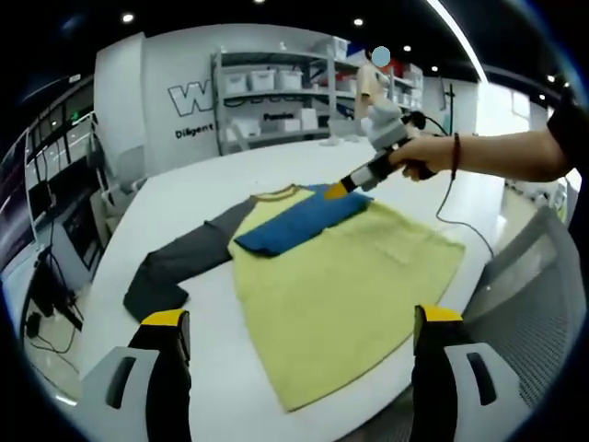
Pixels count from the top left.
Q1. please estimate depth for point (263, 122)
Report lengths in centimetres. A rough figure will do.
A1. 259

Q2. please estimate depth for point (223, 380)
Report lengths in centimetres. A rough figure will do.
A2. 13

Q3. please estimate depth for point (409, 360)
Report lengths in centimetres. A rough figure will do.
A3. 14

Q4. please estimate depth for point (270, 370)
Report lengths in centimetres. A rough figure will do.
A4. 15

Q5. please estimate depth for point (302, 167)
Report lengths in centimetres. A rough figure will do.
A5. 70

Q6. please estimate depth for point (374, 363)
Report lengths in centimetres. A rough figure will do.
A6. 15

